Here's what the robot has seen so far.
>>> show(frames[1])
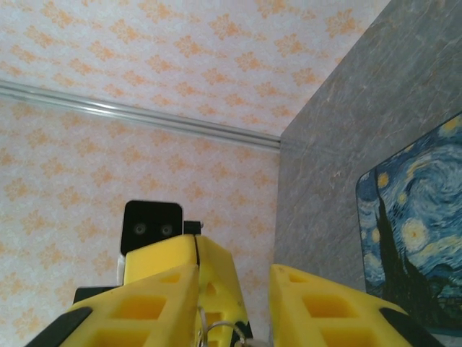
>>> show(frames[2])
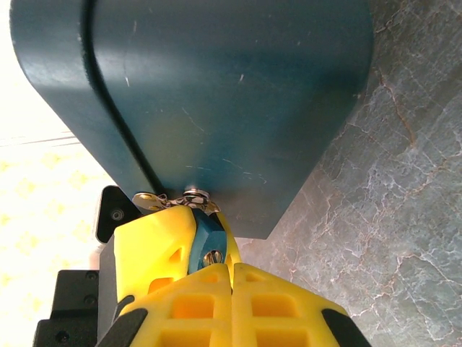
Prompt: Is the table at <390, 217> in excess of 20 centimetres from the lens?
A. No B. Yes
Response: A. No

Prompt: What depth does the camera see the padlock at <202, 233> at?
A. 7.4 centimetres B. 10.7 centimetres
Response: B. 10.7 centimetres

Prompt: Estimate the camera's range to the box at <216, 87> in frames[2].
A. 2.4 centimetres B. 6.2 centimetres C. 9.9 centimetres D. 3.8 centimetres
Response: B. 6.2 centimetres

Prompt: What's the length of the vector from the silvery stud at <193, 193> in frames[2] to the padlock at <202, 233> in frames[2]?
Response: 1.7 centimetres

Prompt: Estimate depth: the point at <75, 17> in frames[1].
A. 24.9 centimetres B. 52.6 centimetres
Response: B. 52.6 centimetres

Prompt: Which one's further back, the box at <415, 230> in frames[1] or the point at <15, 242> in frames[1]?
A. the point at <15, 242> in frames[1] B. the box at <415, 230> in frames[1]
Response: A. the point at <15, 242> in frames[1]

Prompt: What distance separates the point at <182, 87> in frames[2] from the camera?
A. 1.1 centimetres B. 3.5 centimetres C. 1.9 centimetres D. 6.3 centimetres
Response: D. 6.3 centimetres

